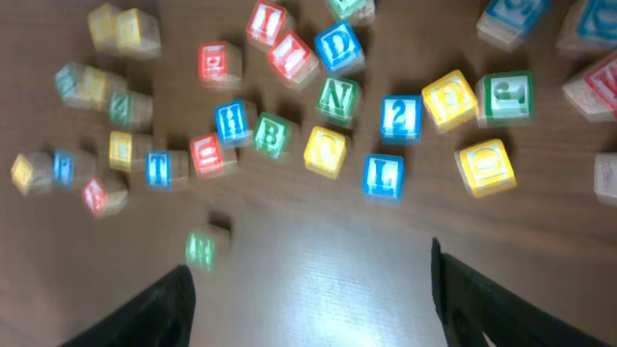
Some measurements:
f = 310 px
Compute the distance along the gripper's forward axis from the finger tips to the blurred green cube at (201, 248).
roughly 179 mm
